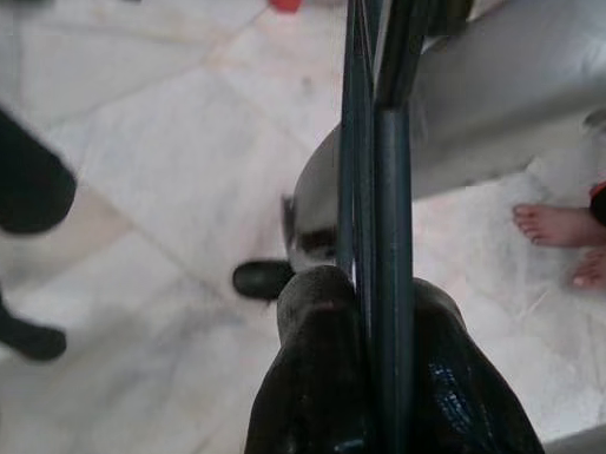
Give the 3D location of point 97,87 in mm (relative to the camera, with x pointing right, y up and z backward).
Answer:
(-364, 246, -865)

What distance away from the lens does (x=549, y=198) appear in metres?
0.98

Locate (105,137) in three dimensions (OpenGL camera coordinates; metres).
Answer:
(-0.338, 0.153, -0.834)

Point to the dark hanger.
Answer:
(387, 137)

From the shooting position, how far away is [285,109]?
36.17 inches

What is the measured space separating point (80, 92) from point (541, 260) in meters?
0.92

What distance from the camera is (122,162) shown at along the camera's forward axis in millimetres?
823

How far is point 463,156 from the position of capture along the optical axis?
0.29 meters

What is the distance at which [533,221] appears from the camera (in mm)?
944

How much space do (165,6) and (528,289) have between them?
2.920ft

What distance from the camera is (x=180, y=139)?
0.86 m

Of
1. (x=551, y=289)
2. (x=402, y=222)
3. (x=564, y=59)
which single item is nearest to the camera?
(x=402, y=222)

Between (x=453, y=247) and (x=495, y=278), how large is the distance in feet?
0.33

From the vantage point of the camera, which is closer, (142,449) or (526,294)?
(142,449)

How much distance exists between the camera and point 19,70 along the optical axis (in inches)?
33.69

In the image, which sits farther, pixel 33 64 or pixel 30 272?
pixel 33 64

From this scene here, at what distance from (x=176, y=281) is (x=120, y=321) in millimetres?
101

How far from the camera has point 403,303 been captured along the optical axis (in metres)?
0.07
